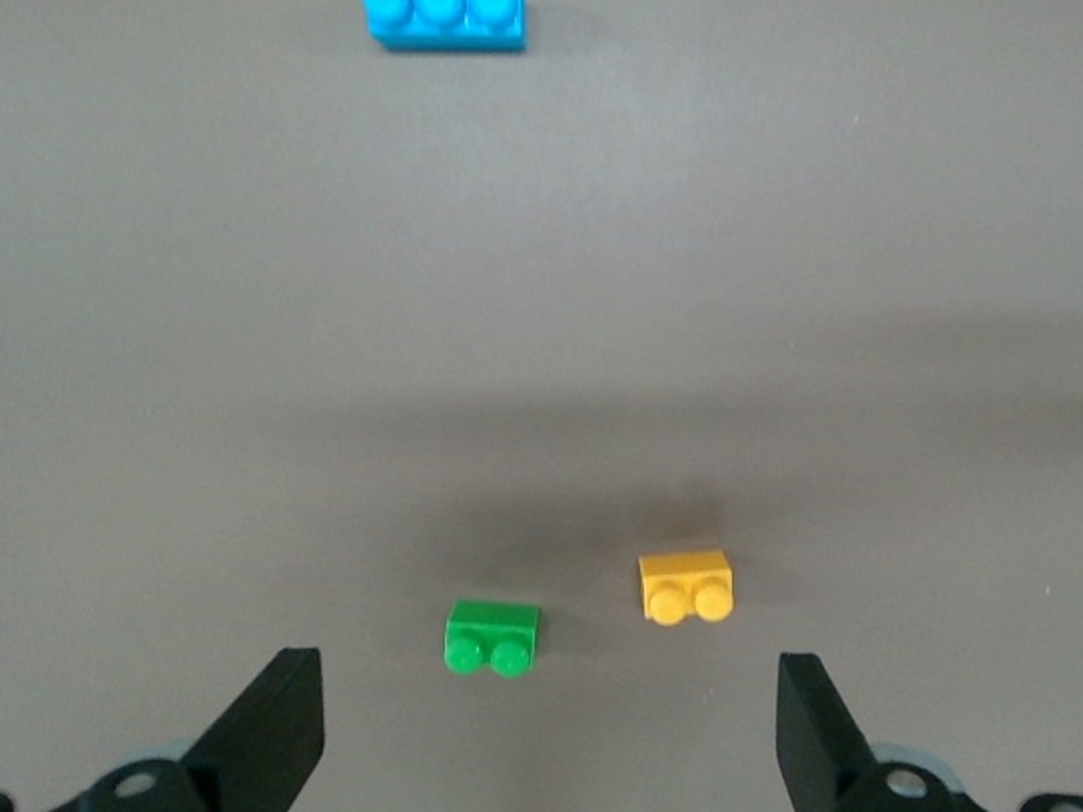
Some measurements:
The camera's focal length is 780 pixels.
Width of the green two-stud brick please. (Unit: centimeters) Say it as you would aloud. Four centimetres
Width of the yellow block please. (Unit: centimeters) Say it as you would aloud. Six centimetres
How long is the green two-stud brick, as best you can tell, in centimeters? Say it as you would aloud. Six centimetres
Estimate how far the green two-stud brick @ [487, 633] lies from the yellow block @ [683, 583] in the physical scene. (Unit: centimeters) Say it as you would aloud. Fourteen centimetres
